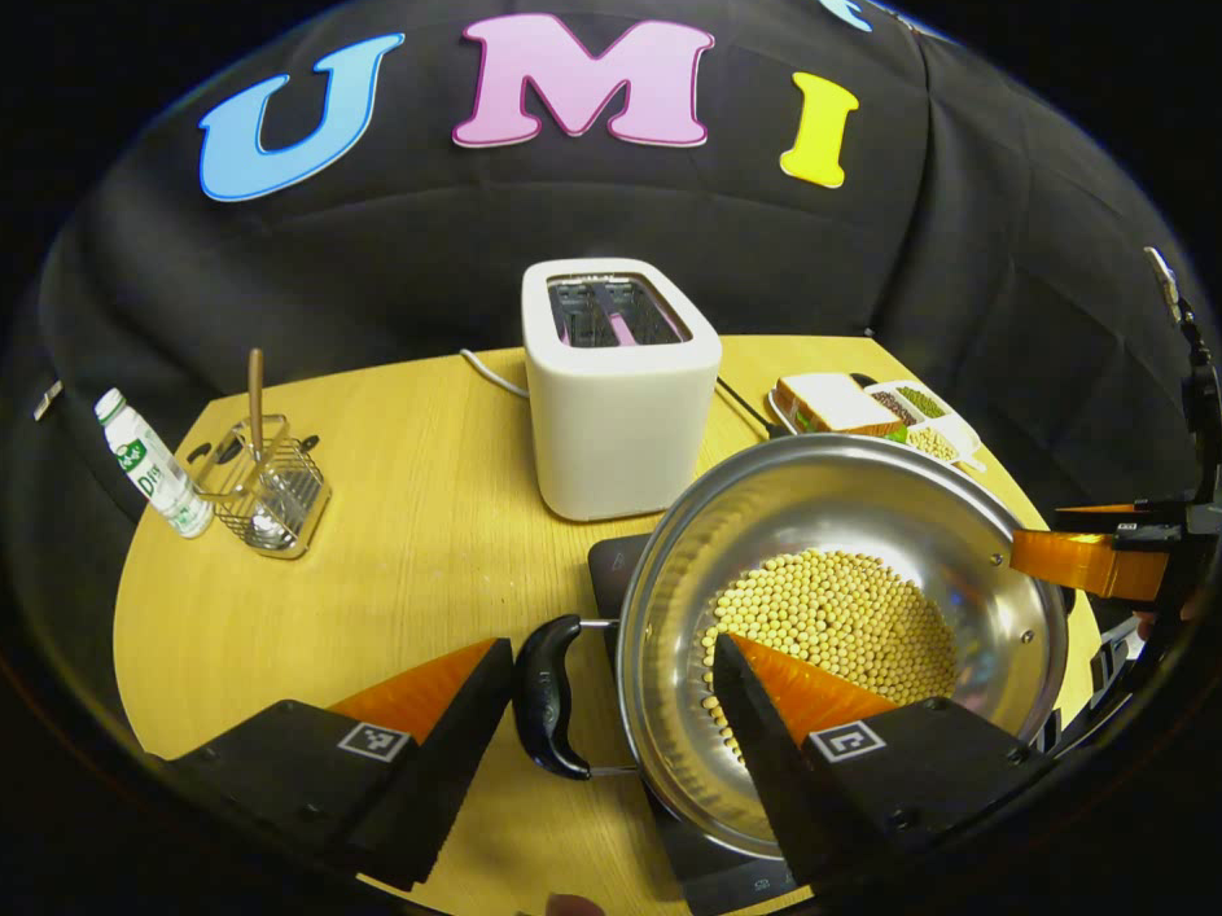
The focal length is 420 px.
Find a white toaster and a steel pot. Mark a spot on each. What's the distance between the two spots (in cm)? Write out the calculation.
White toaster: at (614, 385), depth ~ 23.1 cm
Steel pot: at (822, 513), depth ~ 22.6 cm
Offset in the image plane ~ 14.7 cm
Depth offset = 23.1 - 22.6 = 0.5 cm
Total distance = sqrt(offset in the image plane**2 + depth offset**2) = sqrt(14.7**2 + 0.5**2) = 14.7 cm
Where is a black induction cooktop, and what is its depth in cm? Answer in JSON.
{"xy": [612, 565], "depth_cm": 24.3}
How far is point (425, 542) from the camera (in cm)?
31.2
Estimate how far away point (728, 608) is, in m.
0.203
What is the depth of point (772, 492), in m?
0.209
